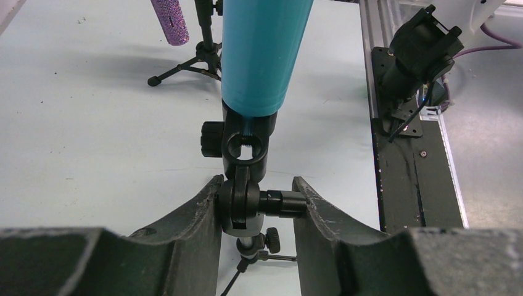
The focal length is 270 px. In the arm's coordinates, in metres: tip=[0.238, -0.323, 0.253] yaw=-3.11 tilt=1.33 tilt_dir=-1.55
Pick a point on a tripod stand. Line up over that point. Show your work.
Tripod stand: pixel (208, 49)
Where the gripper would land: (260, 182)
Error right in the image: about -0.078 m
Error up in the image: about 0.281 m
Image right, in the arm's axes = (cos(yaw), sin(yaw)) = (cos(-3.11), sin(-3.11)) = (-1.000, -0.032)
Image up, in the arm's axes = (-sin(yaw), cos(yaw)) = (0.032, -1.000)
Move = error right * image right + error up * image up = -0.078 * (-1.000, -0.032) + 0.281 * (0.032, -1.000) = (0.087, -0.279) m
Goal = tip + move = (0.238, -0.323) + (0.087, -0.279) = (0.325, -0.602) m
Length of the move = sqrt(0.087^2 + (-0.279)^2) = 0.292 m
Lined up before moving (within 0.02 m)? 0.292 >= 0.02, so no
